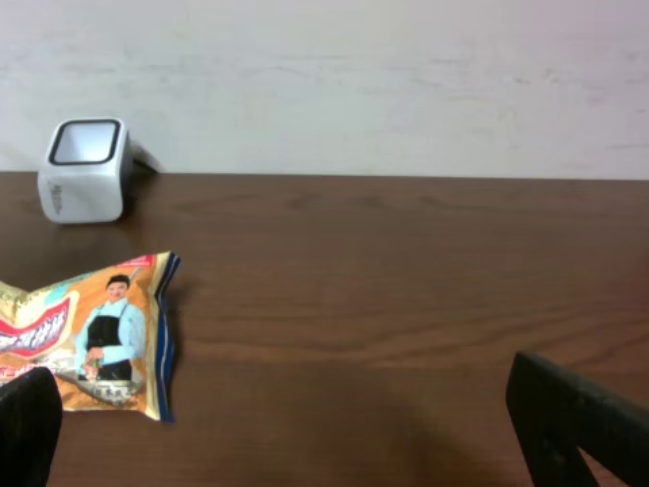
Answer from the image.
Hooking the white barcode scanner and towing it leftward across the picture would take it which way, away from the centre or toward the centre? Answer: Away from the centre.
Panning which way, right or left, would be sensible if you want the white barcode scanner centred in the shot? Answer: Left.
